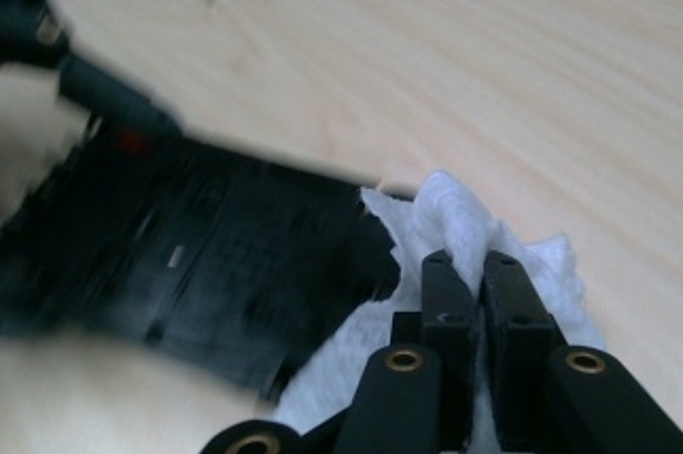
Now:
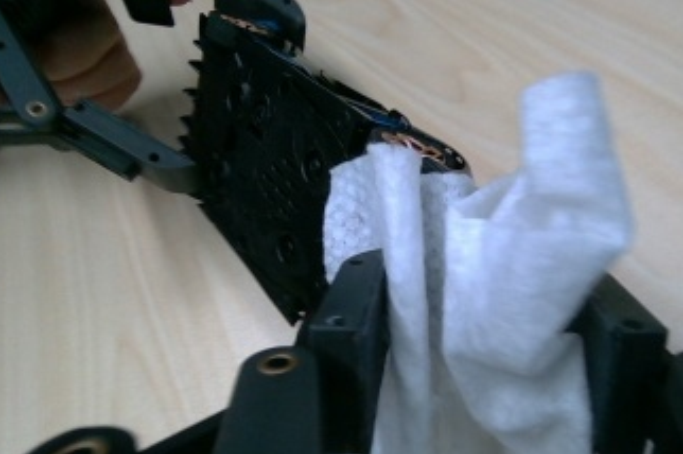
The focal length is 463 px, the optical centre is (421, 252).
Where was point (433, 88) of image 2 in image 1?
[298, 138]
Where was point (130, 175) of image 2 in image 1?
moved
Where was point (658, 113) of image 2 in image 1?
[521, 180]
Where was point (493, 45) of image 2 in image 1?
[361, 95]
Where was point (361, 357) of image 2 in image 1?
on the gripper
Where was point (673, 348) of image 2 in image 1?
hidden
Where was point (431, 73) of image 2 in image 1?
[296, 121]
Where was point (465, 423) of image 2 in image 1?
out of view
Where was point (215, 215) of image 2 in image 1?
moved
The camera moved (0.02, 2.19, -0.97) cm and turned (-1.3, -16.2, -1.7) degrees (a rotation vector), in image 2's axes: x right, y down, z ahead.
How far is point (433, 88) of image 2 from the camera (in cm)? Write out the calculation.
Same point in image 1: (298, 138)
Lens distortion: small
Corrected for the turn = (298, 138) rotated by (1.3, 16.2, 1.7) degrees = (435, 129)
Shift in y = 129 - 88 = 41 px
Pixels from centre = 129 - 252 = -123 px
Depth = (focal length * move down - pixels from centre * move ahead) / shift = (463 * 2.19 - (-123) * (-0.97)) / 41 = (1013.97 - 119.31) / 41 = 894.66 / 41 = 21.8 cm
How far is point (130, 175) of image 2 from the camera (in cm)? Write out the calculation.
Same point in image 1: it moved, so can't triangulate
Depth ≈ 15.1 cm
